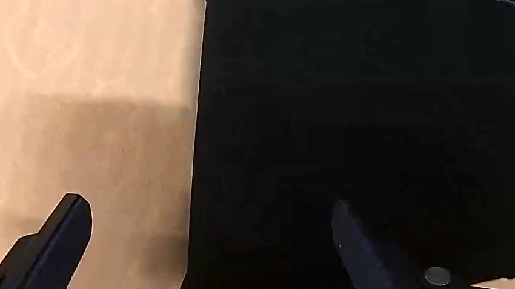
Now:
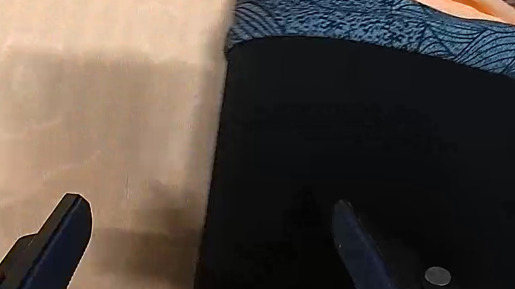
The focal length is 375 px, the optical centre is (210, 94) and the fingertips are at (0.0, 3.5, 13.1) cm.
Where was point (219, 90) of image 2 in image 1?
[201, 29]
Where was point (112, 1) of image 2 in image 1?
out of view
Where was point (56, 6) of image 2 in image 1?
out of view
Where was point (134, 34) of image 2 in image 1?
out of view
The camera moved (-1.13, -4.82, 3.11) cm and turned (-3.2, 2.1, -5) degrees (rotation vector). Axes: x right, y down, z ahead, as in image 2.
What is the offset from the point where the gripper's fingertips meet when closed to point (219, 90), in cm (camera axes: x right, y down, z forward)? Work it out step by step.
In image 1: (201, 29)
Lens distortion: small
Corrected for the turn = (201, 29) rotated by (3.2, -2.1, 5) degrees = (194, 6)
Shift in y = 6 − 90 = -84 px
Pixels from centre = 6 − 94 = -88 px
Depth = (focal length × move down − pixels from centre × move ahead) ÷ shift = (375 × (-4.82) − (-88) × 3.11) ÷ (-84) = (-1807.5 − (-273.68)) ÷ (-84) = -1533.82 ÷ (-84) = 18.3 cm
Right of the camera = (x − centre x) × depth ÷ focal length = (219 − 210) × 18.3 ÷ 375 = 0.4 cm
Down from the camera = (y − centre y) × depth ÷ focal length = (90 − 94) × 18.3 ÷ 375 = -0.2 cm
Offset = (right, down, depth) − fingertips = (0.4, -0.2, 18.3) − (0.0, 3.5, 13.1) = (0.4, -3.7, 5.2) cm
Would the fingertips close on that exact spot? no
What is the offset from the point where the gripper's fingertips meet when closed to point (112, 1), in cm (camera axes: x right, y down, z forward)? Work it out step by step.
In image 1: out of view, so can't triangulate
Estimated depth ≈ 17.7 cm
Right of the camera ≈ -4.8 cm
Down from the camera ≈ -4.6 cm
Offset = (right, down, depth) − fingertips = (-4.8, -4.6, 17.7) − (0.0, 3.5, 13.1) = (-4.8, -8.1, 4.6) cm
Would the fingertips close on that exact spot? no
